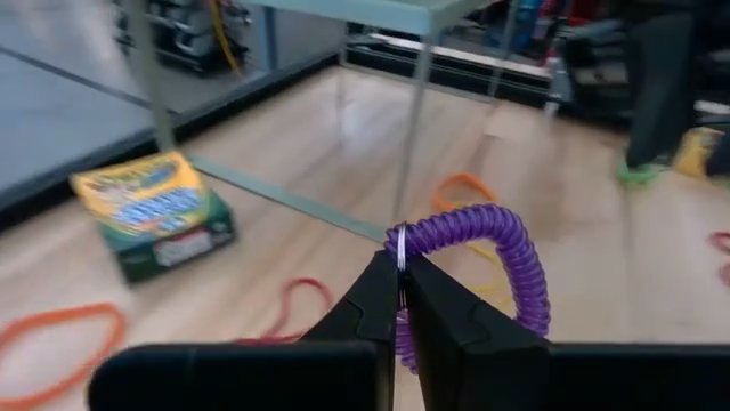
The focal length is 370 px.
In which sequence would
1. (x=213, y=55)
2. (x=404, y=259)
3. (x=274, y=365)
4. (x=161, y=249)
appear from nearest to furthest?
1. (x=274, y=365)
2. (x=404, y=259)
3. (x=161, y=249)
4. (x=213, y=55)

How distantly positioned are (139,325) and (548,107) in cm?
47.9

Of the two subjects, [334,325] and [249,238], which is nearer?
[334,325]

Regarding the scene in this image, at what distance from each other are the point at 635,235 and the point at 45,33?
4326 mm

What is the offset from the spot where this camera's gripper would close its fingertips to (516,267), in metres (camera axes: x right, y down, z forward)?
(0.035, -0.001, 0.002)

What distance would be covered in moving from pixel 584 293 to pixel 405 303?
20.0 centimetres

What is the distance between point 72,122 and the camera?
2.019 m

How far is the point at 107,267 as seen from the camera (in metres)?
0.230

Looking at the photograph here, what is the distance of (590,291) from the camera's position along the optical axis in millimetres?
243

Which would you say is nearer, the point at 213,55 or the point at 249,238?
the point at 249,238

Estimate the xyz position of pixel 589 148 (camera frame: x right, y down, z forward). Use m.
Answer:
(0.243, -0.066, 0.403)

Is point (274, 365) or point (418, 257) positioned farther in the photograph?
point (418, 257)

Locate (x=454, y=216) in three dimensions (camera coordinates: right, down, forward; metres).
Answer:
(0.026, 0.002, 0.110)

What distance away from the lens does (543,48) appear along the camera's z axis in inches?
119.25

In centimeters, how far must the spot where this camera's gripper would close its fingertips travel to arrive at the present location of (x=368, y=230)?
16.4

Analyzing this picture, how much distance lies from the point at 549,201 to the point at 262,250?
0.242 m

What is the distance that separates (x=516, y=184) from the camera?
33.8cm

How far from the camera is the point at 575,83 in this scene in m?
0.245

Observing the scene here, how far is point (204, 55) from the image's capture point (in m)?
2.519

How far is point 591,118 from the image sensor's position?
461 millimetres

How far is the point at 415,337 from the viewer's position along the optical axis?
89 millimetres

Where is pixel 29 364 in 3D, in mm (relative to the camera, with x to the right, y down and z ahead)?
(-167, 77, 180)

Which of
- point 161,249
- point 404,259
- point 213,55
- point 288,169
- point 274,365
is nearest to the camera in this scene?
point 274,365

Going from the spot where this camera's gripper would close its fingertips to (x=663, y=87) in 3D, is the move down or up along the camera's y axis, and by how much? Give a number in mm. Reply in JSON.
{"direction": "up", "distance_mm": 76}

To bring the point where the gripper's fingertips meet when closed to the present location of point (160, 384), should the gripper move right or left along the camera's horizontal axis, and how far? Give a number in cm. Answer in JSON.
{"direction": "left", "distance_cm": 3.0}

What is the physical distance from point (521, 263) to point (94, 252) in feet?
0.851

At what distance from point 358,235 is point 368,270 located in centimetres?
17.7
